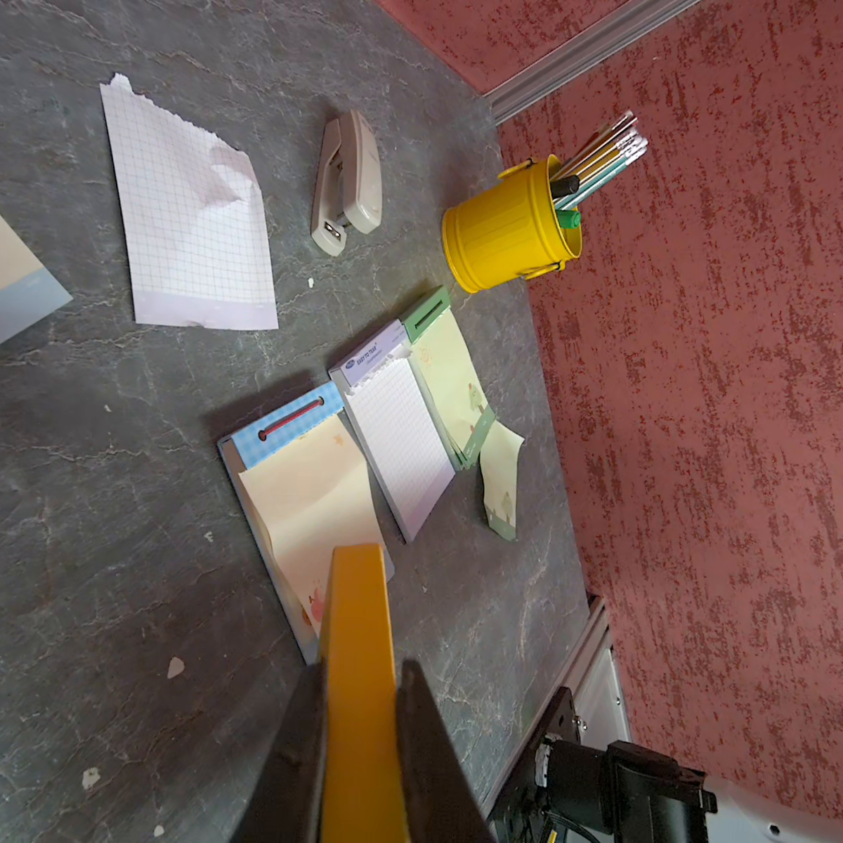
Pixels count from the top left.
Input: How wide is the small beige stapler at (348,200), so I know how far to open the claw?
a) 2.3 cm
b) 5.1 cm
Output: b) 5.1 cm
